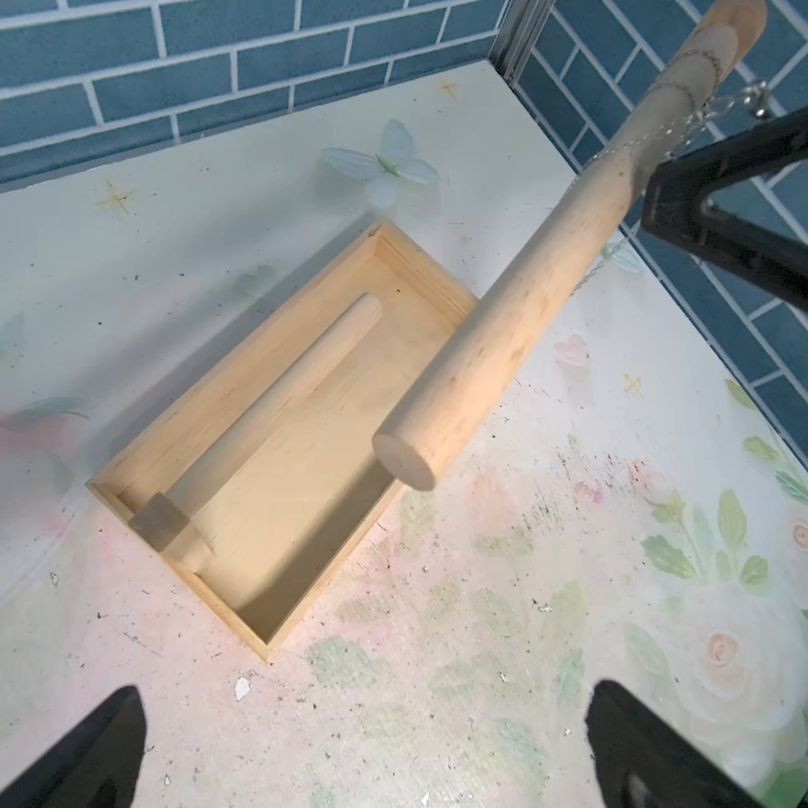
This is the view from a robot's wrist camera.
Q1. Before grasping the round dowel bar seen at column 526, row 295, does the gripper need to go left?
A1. No

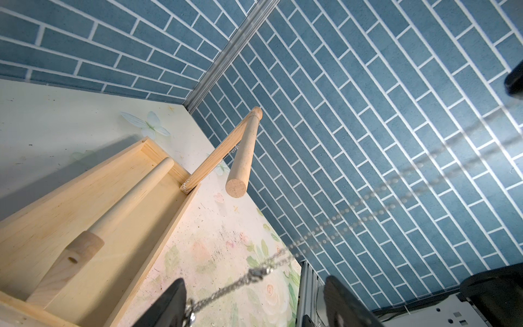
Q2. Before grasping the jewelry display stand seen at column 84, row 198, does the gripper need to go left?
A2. Yes

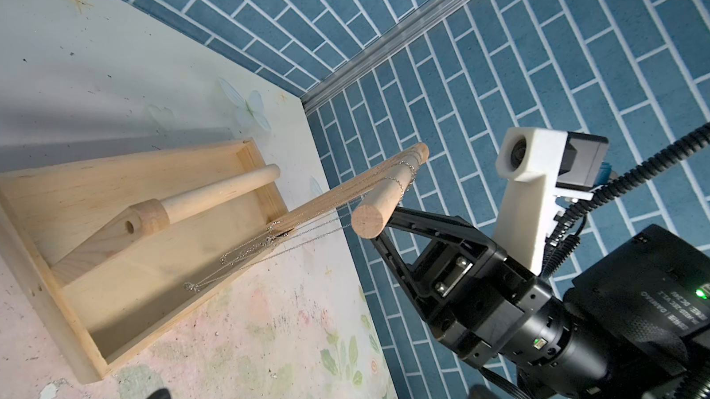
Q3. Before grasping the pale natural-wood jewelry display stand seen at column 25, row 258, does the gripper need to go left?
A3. Yes

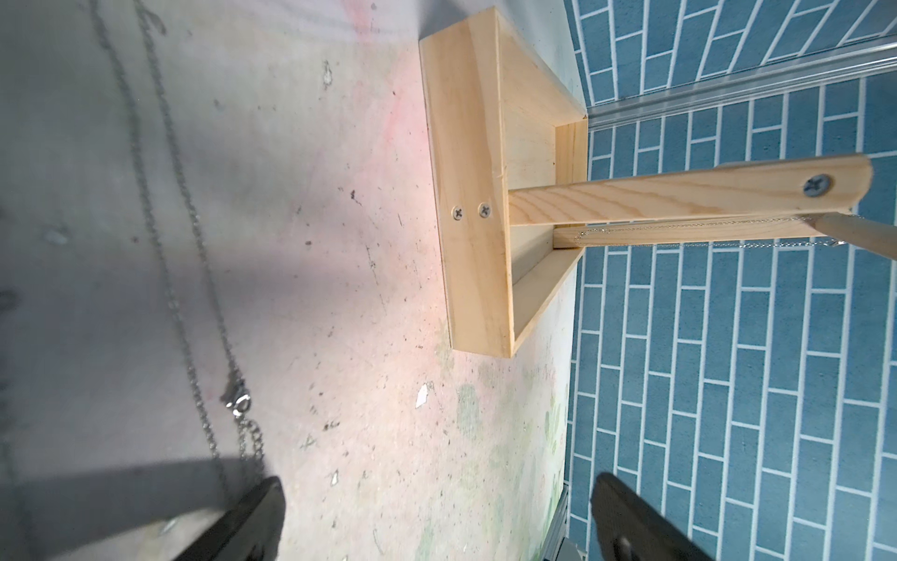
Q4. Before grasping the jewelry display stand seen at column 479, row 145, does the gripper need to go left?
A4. No

